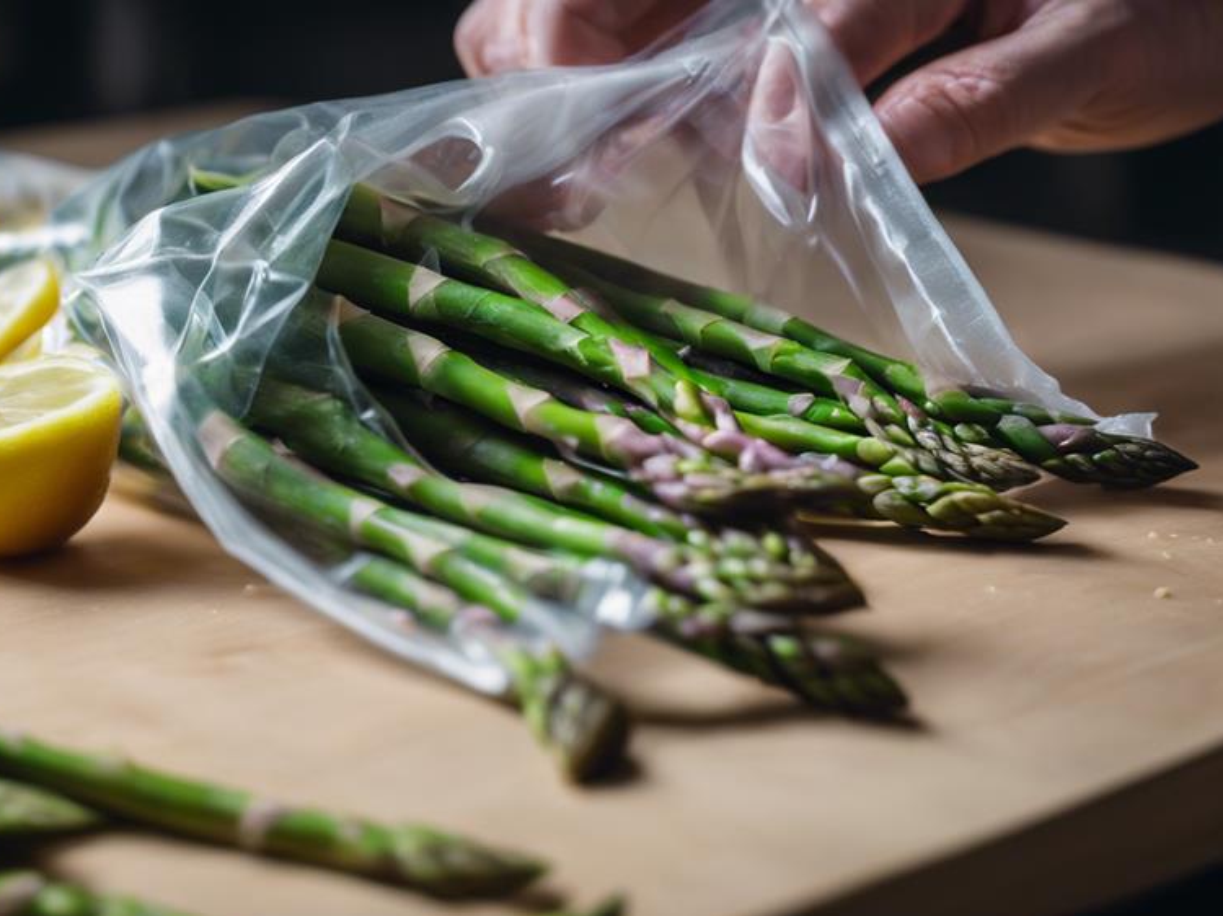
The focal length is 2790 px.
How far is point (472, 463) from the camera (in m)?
0.654
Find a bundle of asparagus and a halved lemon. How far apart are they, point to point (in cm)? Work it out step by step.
Bundle of asparagus: pixel (620, 457), depth ≈ 62.7 cm
Halved lemon: pixel (4, 453), depth ≈ 65.5 cm
Difference in the image plane ≈ 14.3 cm
Depth difference = 65.5 − 62.7 = 2.8 cm
Straight-line distance = √(difference in the image plane² + depth difference²) = √(14.3² + 2.8²) = 14.6 cm
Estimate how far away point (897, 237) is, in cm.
71.3
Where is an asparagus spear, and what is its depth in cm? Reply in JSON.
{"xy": [172, 796], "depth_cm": 53.9}
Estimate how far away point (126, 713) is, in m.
0.590
